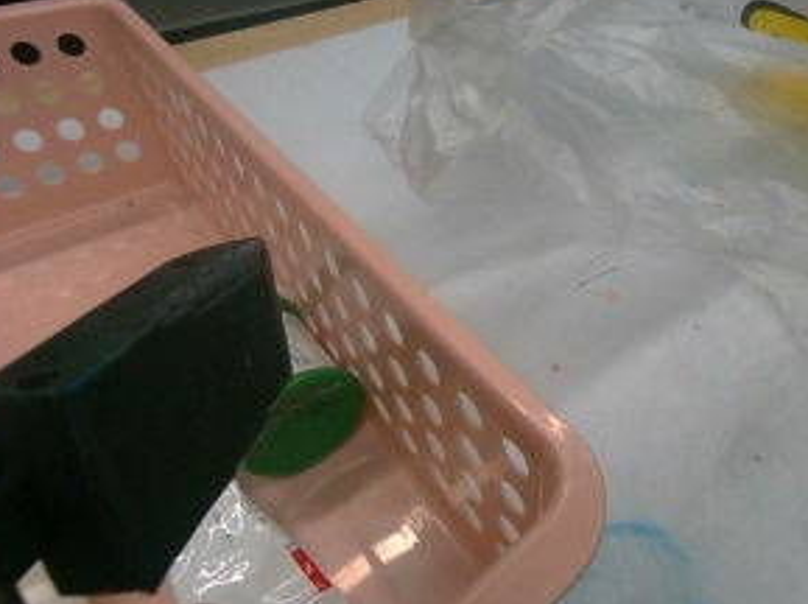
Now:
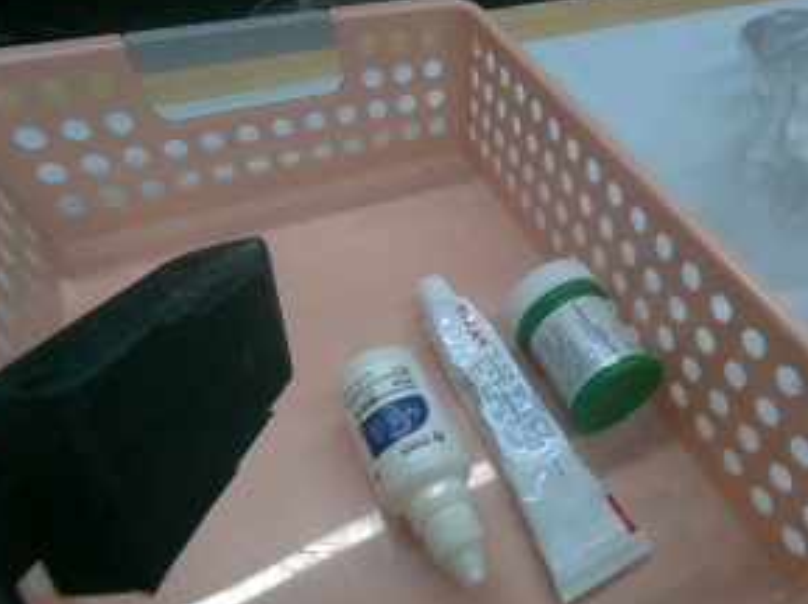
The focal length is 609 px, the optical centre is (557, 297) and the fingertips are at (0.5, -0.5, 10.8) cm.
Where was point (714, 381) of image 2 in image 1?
[392, 385]
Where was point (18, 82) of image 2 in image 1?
out of view
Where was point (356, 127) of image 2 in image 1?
[4, 166]
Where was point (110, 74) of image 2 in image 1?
out of view
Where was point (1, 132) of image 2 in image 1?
out of view
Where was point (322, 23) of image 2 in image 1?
out of view
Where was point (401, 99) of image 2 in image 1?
[59, 125]
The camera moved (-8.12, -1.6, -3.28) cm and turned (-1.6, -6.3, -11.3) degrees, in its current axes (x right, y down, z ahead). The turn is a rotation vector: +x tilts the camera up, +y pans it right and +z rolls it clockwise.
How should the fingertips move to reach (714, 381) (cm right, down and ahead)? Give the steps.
Match in image 1: (392, 385)
Lens distortion: small
Without the rotation = (392, 385) rotated by (1.6, 6.3, 11.3) degrees = (450, 339)
Shift in x = 450 - 714 = -264 px
Pixels from centre = 450 - 557 = -107 px
Depth = (focal length * move right - pixels from centre * move ahead) / shift = (609 * (-8.12) - (-107) * (-3.28)) / (-264) = (-4945.08 - 350.96) / (-264) = -5296.04 / (-264) = 20.1 cm
Right of the camera = (x - centre x) * depth / focal length = (714 - 557) * 20.1 / 609 = 5.2 cm
Down from the camera = (y - centre y) * depth / focal length = (381 - 297) * 20.1 / 609 = 2.8 cm
From the fingertips = (right, down, depth) - fingertips = (5.2, 2.8, 20.1) - (0.5, -0.5, 10.8) = (4.7, 3.3, 9.3) cm
Between the fingers? no
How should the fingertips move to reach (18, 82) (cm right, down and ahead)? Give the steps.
Match in image 1: out of view, so can't triangulate
Depth by eye ≈ 22.2 cm
Right of the camera ≈ -19.9 cm
Down from the camera ≈ -7.9 cm
From the fingertips = (right, down, depth) - fingertips = (-19.9, -7.9, 22.2) - (0.5, -0.5, 10.8) = (-20.4, -7.4, 11.4) cm
Between the fingers? no
